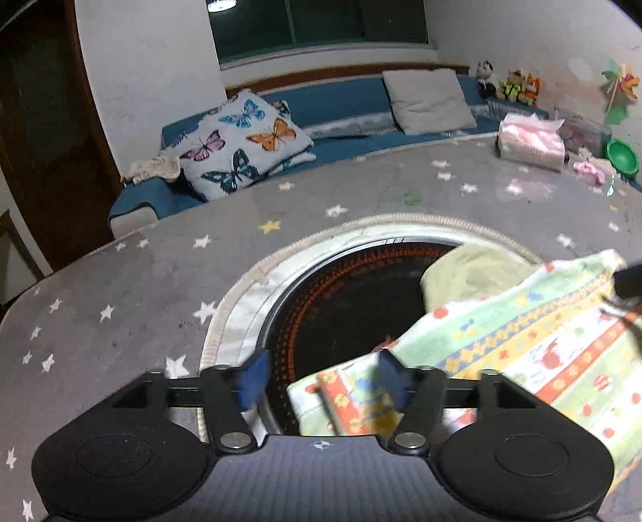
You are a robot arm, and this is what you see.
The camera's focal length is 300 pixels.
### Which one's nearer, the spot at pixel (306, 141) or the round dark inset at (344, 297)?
the round dark inset at (344, 297)

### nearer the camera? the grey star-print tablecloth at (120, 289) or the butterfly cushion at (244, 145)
the grey star-print tablecloth

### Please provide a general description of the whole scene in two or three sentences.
The photo shows an indoor seating area with a star-patterned grey table in front of a blue sofa that holds cushions. A colourful patterned cloth lies on the right side of the table, and a tissue pack, small toys and a pinwheel are visible towards the back right. Black gripper parts occupy the bottom of the view.

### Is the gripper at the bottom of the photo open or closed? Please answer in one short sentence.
The gripper is open.

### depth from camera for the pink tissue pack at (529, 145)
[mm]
368 millimetres

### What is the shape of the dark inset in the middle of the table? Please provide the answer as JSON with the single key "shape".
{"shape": "round"}

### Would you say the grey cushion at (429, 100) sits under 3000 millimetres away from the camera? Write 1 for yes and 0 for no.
1

